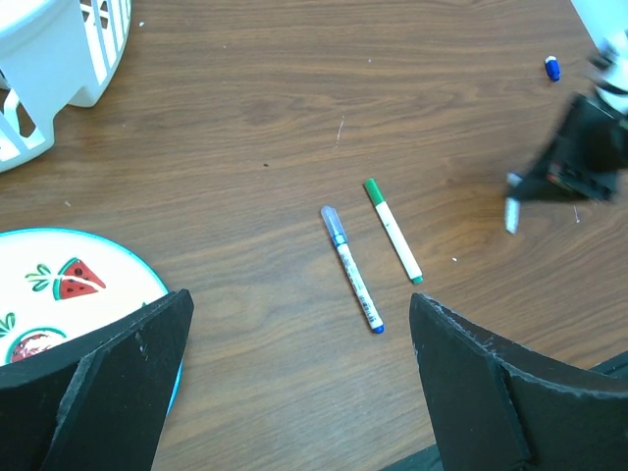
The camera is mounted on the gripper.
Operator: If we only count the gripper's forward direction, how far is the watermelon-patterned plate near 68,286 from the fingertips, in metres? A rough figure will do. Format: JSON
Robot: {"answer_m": 0.09}
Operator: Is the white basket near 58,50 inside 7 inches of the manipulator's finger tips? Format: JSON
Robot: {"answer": false}
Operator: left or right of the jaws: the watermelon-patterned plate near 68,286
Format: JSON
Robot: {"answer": "left"}
